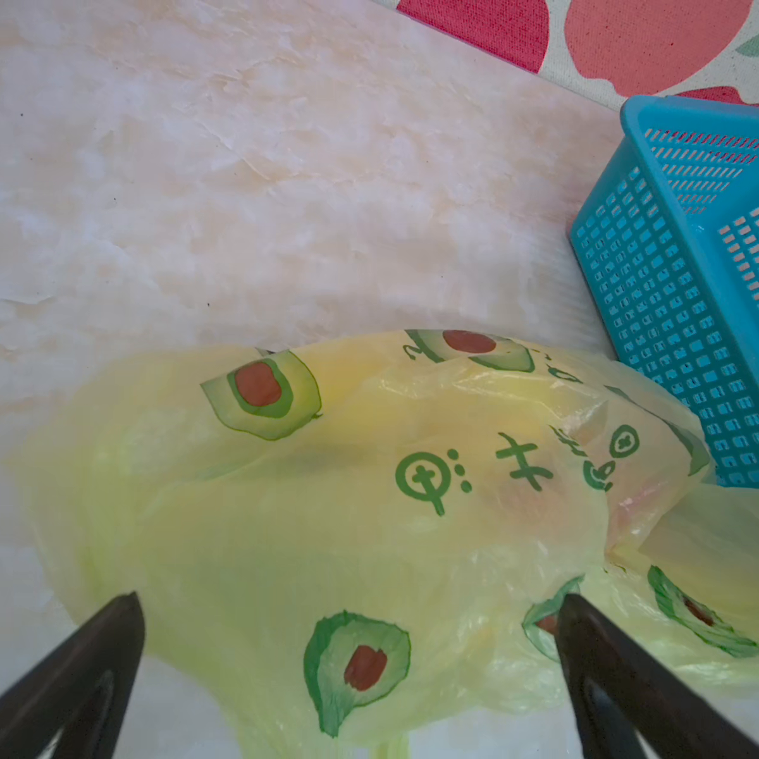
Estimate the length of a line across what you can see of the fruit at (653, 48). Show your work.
Real size ~ 16.7 cm
Edge pixels: (568, 48), (724, 48)
Size in pixels = 724 - 568 = 156 px
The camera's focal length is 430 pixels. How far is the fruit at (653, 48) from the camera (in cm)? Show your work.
Distance = focal length * real size / size in pixels = 430 * 16.7 / 156 = 46.0 cm
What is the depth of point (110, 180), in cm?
29.0
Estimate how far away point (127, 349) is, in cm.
25.6
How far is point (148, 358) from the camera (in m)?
0.26
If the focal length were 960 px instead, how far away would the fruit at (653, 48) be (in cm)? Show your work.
Distance = focal length * real size / size in pixels = 960 * 16.7 / 156 = 102.8 cm
